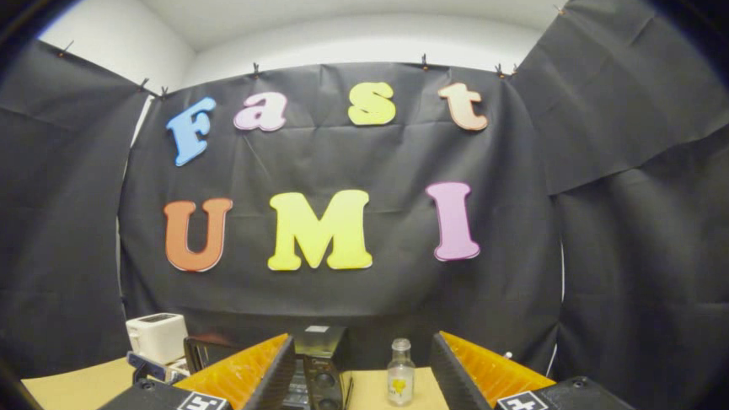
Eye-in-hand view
From the camera, how far is the point at (181, 74)?
1.930 meters

Which has more distance from the camera: the point at (220, 377) or the point at (458, 279)?
the point at (458, 279)

How far away from the viewer does the point at (226, 239) sit?
0.922 meters

Quick one: the point at (155, 347) nearer the lens than the point at (561, 298)? Reply YES or NO.
YES

Check whether the distance from the camera to the point at (532, 85) exceeds 0.7 meters. Reply YES or NO.
YES

Distance, the point at (532, 85) to the point at (561, 298)?
1.103 meters

Give an estimate of the distance between the point at (458, 279) and the point at (155, 347).
1.076 meters

